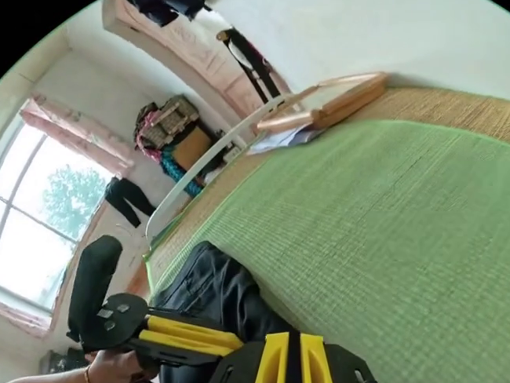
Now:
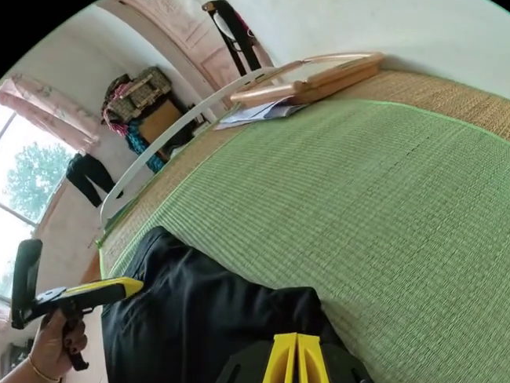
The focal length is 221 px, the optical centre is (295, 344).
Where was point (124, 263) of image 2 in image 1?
[172, 273]
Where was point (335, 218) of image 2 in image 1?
[352, 226]
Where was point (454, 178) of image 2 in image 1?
[451, 182]
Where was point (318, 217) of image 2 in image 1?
[339, 226]
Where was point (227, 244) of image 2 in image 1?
[265, 253]
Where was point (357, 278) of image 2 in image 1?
[370, 271]
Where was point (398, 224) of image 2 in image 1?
[403, 226]
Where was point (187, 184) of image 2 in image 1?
[226, 205]
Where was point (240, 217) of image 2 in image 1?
[275, 230]
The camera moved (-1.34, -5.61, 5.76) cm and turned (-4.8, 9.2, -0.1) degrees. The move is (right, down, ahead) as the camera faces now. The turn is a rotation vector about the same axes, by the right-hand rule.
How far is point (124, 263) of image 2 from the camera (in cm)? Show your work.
In image 1: (172, 273)
Lens distortion: too large to triangulate
Depth by eye: about 53.1 cm
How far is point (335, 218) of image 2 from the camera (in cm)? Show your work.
In image 1: (352, 226)
Lens distortion: too large to triangulate
Depth by eye: about 30.0 cm
